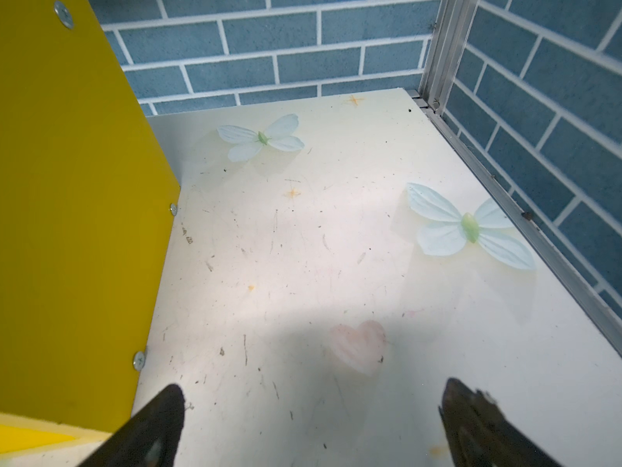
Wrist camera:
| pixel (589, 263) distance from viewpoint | 240 millimetres |
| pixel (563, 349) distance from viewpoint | 163 millimetres |
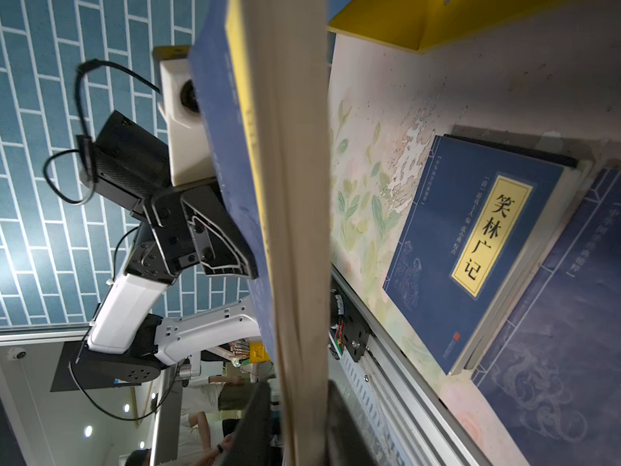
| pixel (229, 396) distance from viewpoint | 1781 millimetres |
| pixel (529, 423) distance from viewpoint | 196 millimetres |
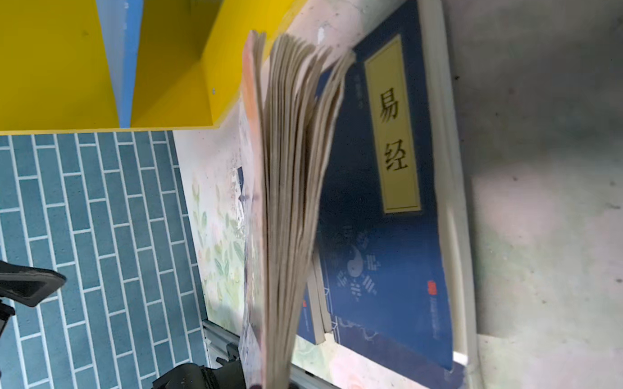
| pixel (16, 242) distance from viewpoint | 548 millimetres |
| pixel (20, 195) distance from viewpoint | 569 millimetres |
